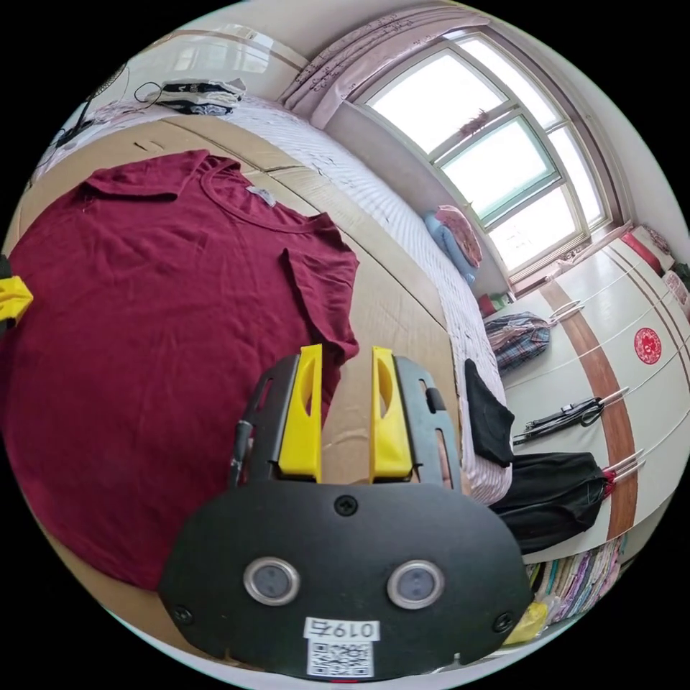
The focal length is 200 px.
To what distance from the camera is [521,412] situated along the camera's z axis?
2.23 meters

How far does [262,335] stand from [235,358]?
0.214ft

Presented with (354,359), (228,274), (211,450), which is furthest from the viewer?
(354,359)

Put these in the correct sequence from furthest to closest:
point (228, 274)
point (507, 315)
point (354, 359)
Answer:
point (507, 315) > point (354, 359) > point (228, 274)

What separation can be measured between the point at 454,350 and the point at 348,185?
1.44 metres

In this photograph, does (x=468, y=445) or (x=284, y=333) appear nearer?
(x=284, y=333)

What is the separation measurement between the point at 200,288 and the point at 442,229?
3.22 metres

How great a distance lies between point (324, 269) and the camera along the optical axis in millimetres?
488

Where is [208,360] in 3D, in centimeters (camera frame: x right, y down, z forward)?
(-21.0, 1.2, 26.3)

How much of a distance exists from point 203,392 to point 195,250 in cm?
27.7

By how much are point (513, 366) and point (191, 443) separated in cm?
388.3

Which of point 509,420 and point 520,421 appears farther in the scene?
point 520,421

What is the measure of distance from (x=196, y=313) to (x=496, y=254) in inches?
195.13

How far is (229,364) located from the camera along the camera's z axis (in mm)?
282

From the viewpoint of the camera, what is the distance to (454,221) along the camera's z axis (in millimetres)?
2390

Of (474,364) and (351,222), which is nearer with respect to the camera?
(351,222)

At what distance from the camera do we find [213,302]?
297 millimetres

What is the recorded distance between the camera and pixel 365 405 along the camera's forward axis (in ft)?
1.38

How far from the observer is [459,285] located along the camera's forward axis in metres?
2.21

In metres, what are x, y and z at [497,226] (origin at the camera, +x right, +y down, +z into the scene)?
(3.138, -2.596, 2.948)

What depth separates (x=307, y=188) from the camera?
70.5 centimetres

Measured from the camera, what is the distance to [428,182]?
2.55 metres

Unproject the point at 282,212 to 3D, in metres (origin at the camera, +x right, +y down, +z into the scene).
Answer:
(-0.195, -0.428, 0.508)
